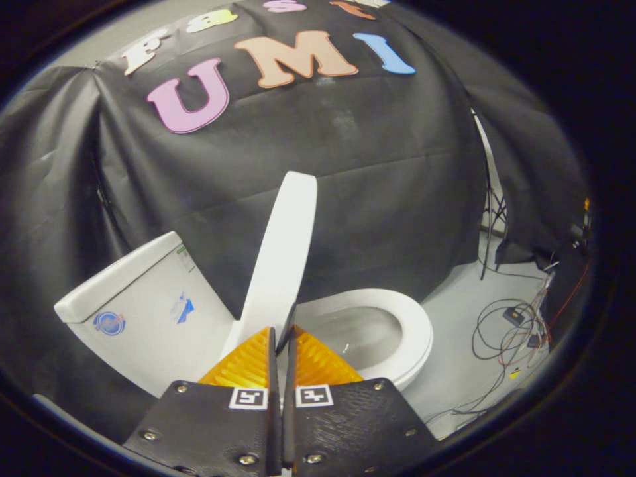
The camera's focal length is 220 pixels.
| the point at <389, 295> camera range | 46 cm |
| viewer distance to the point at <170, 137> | 57 cm |
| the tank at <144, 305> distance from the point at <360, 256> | 69 cm |
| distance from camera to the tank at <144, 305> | 26 cm |
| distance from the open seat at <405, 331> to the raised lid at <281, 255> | 36 cm |
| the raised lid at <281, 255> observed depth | 14 cm |
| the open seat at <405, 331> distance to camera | 37 cm |
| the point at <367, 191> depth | 71 cm |
